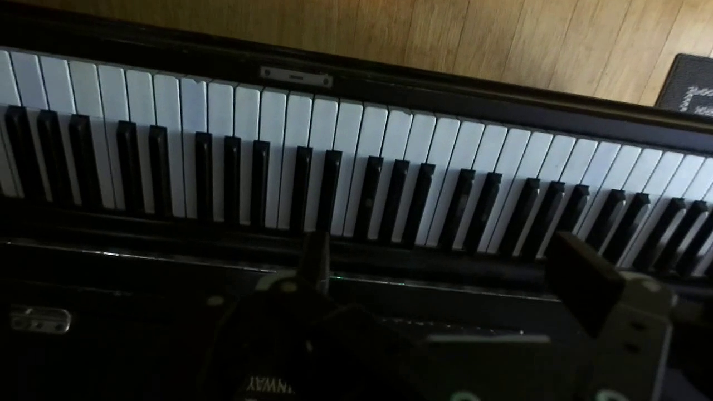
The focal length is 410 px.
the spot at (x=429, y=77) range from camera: 424 mm
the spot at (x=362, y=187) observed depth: 418 mm
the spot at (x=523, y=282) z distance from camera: 450 mm
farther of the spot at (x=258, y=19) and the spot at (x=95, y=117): the spot at (x=258, y=19)
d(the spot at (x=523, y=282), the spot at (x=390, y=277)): 150 mm
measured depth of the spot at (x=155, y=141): 378 mm
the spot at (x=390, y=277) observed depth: 429 mm
